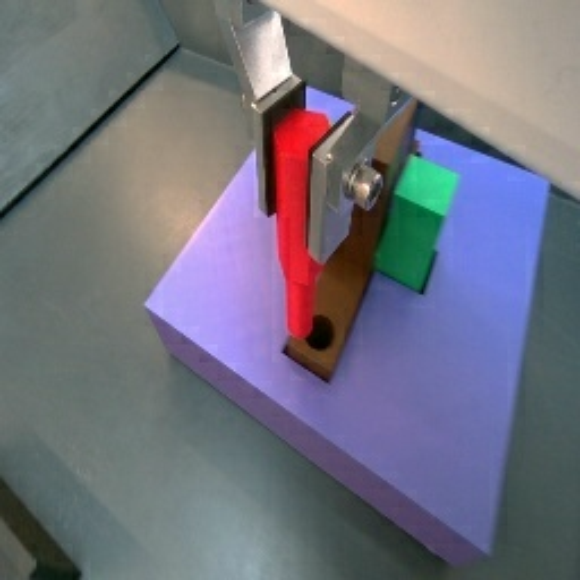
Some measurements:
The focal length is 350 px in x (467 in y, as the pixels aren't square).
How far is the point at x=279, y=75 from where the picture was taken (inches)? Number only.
5.4
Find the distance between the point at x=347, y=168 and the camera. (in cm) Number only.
11.6
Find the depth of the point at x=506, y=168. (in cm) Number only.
29.2
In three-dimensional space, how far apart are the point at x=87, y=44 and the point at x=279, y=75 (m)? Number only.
0.407
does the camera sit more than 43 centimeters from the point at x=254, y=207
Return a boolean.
false
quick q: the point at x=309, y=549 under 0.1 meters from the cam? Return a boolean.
false
